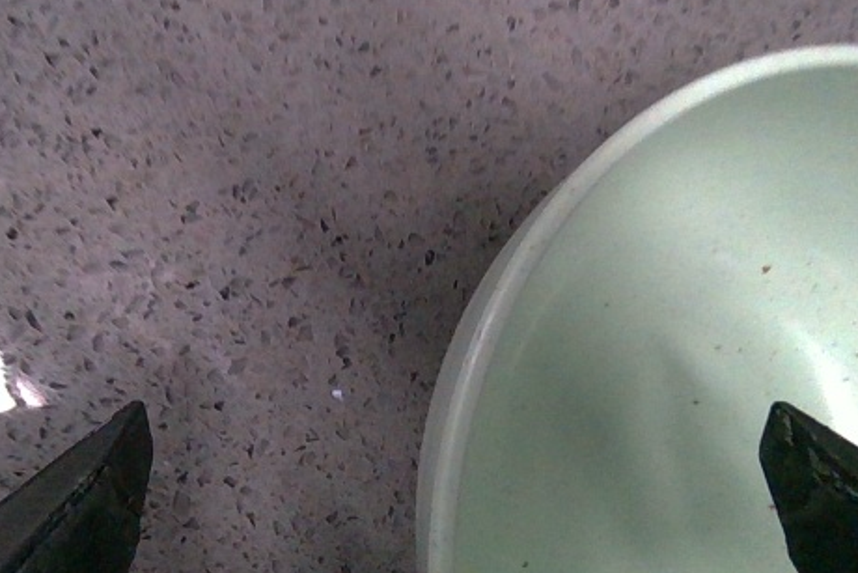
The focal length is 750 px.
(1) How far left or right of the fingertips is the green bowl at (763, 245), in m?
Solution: It's 0.066 m to the right.
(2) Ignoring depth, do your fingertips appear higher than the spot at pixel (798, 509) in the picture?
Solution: Yes.
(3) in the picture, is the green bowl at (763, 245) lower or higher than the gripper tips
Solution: In the picture, the green bowl at (763, 245) appears higher than the gripper tips.
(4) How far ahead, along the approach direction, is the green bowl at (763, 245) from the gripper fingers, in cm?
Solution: Roughly 5.0 cm ahead of the tips.
